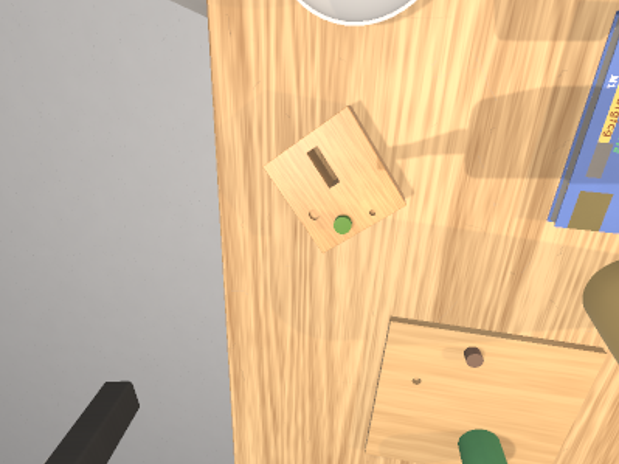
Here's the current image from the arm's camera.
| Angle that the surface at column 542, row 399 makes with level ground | 0 degrees |
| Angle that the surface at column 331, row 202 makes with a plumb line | 90 degrees |
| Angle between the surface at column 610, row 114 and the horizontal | 0 degrees |
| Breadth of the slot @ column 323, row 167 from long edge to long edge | 1.0 cm |
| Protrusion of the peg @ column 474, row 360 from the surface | 1.1 cm |
